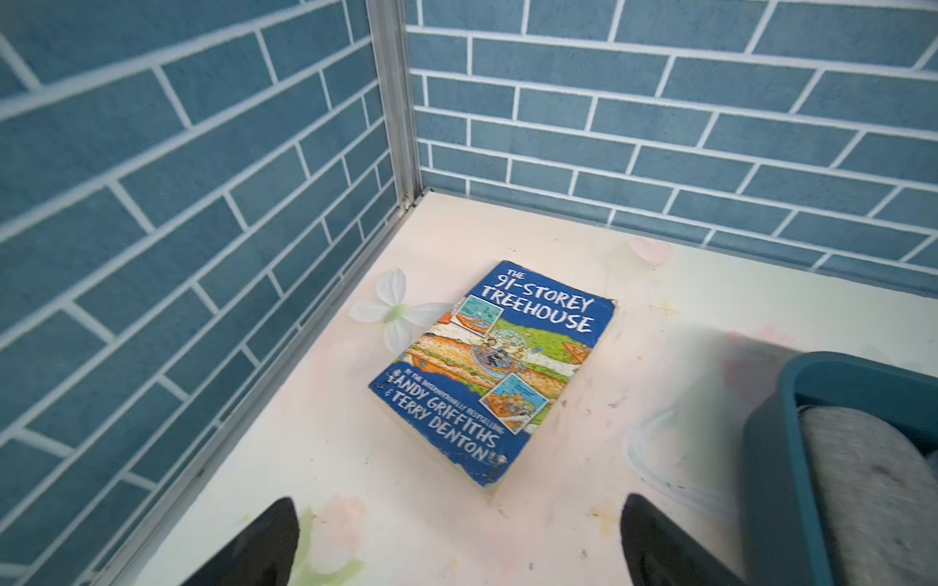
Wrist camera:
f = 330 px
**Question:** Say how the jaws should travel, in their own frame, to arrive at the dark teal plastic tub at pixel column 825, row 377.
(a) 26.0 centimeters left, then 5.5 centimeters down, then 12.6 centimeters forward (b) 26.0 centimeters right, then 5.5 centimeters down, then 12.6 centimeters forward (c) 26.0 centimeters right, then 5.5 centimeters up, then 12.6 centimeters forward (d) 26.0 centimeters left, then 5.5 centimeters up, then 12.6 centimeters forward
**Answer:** (b)

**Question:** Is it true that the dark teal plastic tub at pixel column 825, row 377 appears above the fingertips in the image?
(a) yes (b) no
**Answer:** (a)

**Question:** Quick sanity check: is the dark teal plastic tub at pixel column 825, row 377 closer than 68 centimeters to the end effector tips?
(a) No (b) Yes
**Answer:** (b)

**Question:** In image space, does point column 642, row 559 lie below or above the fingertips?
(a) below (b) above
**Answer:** (a)

